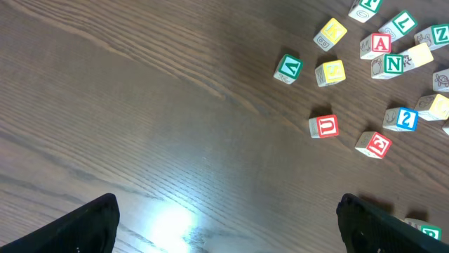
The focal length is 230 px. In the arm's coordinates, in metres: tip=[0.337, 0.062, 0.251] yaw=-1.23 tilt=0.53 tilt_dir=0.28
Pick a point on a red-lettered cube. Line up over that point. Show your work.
Red-lettered cube: at (323, 125)
Going straight down, the gripper lands at: (219, 160)
Gap right in the picture ≈ 0.151 m
Gap up in the picture ≈ 0.055 m
Picture right, in the arm's axes = (cos(yaw), sin(yaw)) = (cos(-1.23), sin(-1.23)) = (0.334, -0.942)
Picture up, in the arm's axes = (-sin(yaw), cos(yaw)) = (0.942, 0.334)
Move = gap right × picture right + gap up × picture up = 0.151 × (0.334, -0.942) + 0.055 × (0.942, 0.334) = (0.102, -0.124) m
Target = tip + move = (0.337, 0.062) + (0.102, -0.124) = (0.439, -0.062) m
Length of the move = √(0.102² + (-0.124)²) = 0.161 m
Lined up already (within 0.02 m)? 0.161 ≥ 0.02, so no
